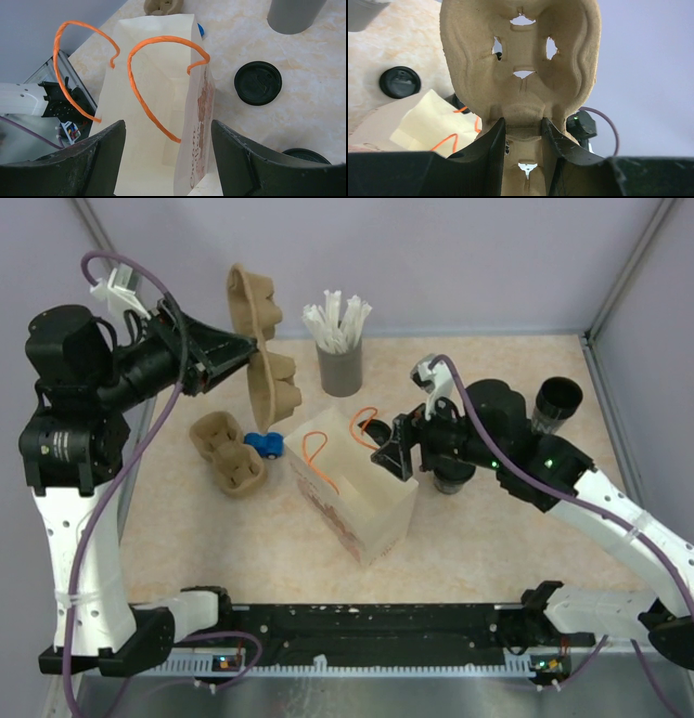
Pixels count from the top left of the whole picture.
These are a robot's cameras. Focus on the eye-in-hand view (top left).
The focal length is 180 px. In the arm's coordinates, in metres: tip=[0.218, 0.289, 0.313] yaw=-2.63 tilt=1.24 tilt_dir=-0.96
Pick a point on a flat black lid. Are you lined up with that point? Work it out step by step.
Flat black lid: pixel (258, 83)
Spot straight below the gripper: (186, 136)
Error right in the picture ~ 0.127 m
Error up in the picture ~ 0.133 m
Picture right, in the arm's axes = (cos(yaw), sin(yaw)) = (cos(-2.63), sin(-2.63)) = (-0.872, -0.490)
Picture up, in the arm's axes = (-sin(yaw), cos(yaw)) = (0.490, -0.872)
Move = error right * picture right + error up * picture up = 0.127 * (-0.872, -0.490) + 0.133 * (0.490, -0.872) = (-0.046, -0.178) m
New position = tip + move = (0.218, 0.289) + (-0.046, -0.178) = (0.172, 0.111) m
Length of the move = sqrt((-0.046)**2 + (-0.178)**2) = 0.184 m
Lined up (within 0.02 m)? 0.184 >= 0.02, so no
